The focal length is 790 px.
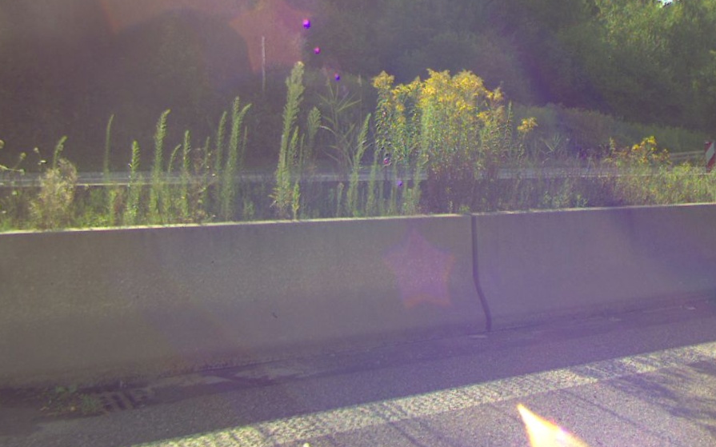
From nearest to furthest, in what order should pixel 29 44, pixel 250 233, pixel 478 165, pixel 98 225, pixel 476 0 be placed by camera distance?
pixel 98 225 → pixel 250 233 → pixel 478 165 → pixel 29 44 → pixel 476 0

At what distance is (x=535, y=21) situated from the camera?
56117 millimetres

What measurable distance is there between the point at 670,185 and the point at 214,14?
77.6 ft

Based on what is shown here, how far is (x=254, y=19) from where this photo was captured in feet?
97.1

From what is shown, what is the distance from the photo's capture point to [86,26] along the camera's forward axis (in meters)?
26.7

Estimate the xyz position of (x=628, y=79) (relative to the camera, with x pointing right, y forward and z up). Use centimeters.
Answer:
(1834, 5239, 935)

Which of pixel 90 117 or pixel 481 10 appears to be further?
pixel 481 10

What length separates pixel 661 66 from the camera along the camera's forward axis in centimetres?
5534

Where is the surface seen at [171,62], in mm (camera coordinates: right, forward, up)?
(-6428, 26805, 5310)

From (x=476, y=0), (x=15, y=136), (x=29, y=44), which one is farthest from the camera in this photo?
(x=476, y=0)

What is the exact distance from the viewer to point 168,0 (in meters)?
27.6

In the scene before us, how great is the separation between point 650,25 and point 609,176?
62.7 m

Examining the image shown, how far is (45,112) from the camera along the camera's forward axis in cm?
2480

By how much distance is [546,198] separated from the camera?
274 inches

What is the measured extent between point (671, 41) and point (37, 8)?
58934 mm

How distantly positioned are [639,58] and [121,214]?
54.9m

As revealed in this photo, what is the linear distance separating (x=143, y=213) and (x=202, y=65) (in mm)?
23661

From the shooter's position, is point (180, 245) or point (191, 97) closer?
point (180, 245)

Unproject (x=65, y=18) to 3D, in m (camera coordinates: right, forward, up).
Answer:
(-9.58, 25.37, 6.43)

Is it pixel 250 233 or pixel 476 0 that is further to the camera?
pixel 476 0

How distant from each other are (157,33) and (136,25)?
112 inches

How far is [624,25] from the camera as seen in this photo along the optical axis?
62.4 meters

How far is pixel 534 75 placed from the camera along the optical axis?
197 ft
